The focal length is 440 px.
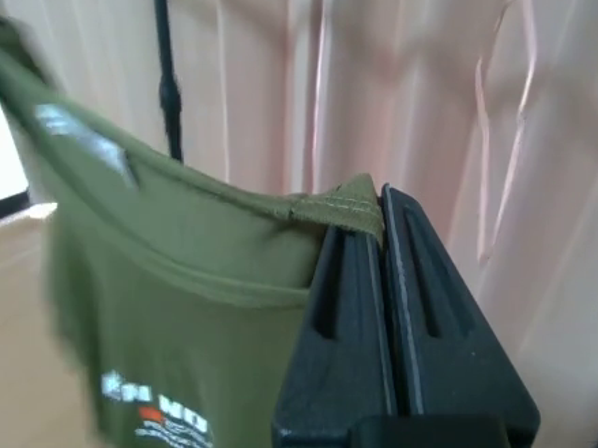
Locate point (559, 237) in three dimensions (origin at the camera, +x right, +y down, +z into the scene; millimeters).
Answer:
(411, 22, 657)

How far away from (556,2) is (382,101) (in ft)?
0.937

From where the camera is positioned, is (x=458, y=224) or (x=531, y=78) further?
(x=458, y=224)

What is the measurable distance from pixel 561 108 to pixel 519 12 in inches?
5.48

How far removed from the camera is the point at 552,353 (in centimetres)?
78.9

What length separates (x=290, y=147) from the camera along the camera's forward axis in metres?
0.863

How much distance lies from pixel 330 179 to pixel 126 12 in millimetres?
523

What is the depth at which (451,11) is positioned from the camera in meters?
0.568

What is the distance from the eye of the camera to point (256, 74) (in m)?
0.766

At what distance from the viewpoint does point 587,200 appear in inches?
23.73

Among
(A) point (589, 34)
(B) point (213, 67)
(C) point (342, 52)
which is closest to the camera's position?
(A) point (589, 34)

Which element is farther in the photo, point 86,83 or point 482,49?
point 86,83

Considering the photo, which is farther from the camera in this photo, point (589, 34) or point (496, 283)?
point (496, 283)

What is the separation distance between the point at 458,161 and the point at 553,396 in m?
0.552

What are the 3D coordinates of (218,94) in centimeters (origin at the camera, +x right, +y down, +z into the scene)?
(-16.4, -26.6, 92.4)

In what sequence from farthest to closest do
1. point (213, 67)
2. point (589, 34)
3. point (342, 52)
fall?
point (213, 67)
point (342, 52)
point (589, 34)

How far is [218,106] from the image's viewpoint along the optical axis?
0.937 metres

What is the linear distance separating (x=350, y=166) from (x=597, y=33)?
1.377 feet

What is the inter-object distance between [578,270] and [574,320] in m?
0.113

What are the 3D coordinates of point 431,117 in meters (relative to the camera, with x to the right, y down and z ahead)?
(0.203, -0.163, 0.659)

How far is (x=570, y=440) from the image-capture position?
0.890 meters

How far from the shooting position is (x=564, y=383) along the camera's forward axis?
811 mm

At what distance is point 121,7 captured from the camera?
0.888 m
